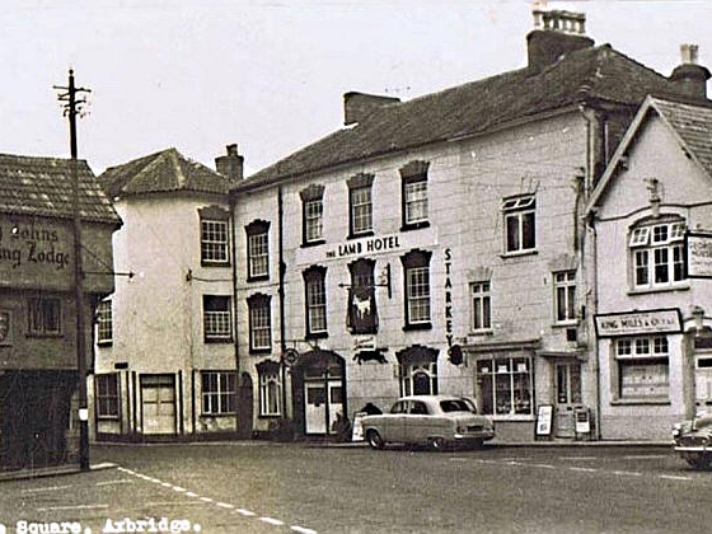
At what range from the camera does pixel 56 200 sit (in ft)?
89.5

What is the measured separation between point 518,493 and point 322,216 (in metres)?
21.0

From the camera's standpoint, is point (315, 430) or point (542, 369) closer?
point (542, 369)

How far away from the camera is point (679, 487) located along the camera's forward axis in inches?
685

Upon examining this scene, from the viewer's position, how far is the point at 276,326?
39.4 m

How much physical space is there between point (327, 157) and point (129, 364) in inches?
346

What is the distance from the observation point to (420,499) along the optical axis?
16787 mm

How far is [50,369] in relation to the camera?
27.5m

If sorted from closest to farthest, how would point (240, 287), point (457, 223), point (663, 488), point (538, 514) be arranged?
point (538, 514)
point (663, 488)
point (457, 223)
point (240, 287)

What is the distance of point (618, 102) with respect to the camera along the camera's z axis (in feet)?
96.1

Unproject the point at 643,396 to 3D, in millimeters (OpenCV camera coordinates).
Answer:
(6088, 2728, 27808)

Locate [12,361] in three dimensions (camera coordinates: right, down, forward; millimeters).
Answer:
(-7026, 1935, 26781)

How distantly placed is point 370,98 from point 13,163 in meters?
15.1

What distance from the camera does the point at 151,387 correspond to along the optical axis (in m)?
39.8

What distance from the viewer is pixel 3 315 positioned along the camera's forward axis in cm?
2672

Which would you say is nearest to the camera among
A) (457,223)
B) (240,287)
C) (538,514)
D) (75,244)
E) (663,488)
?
(538,514)

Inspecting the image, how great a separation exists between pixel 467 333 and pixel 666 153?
302 inches

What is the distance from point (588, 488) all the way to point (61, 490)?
8489 millimetres

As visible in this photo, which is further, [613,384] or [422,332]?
[422,332]

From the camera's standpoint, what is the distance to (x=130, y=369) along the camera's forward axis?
1559 inches

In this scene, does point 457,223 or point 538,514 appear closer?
point 538,514

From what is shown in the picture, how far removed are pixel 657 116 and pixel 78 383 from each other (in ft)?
43.4

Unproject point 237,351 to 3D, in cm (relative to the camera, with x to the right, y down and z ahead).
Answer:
(-371, 264, 4101)
